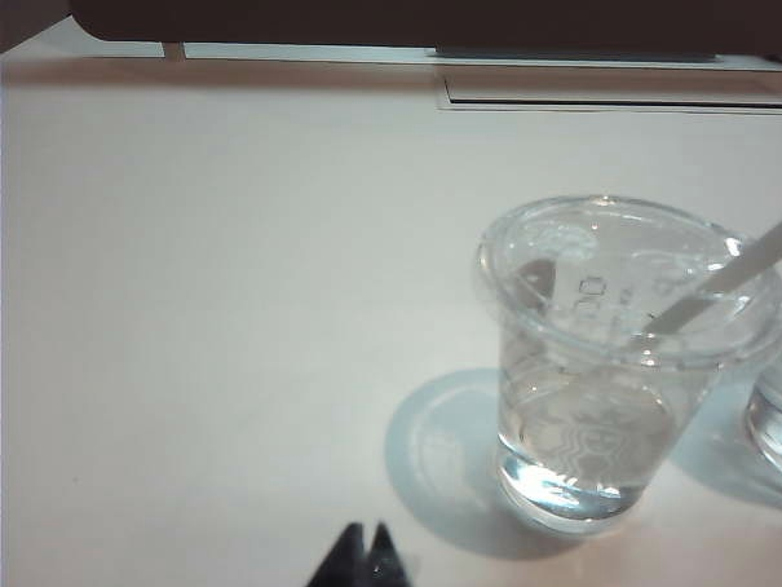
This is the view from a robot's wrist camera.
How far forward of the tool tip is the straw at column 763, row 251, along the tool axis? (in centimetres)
About 9.3 cm.
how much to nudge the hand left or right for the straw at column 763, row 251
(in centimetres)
10.5 cm right.
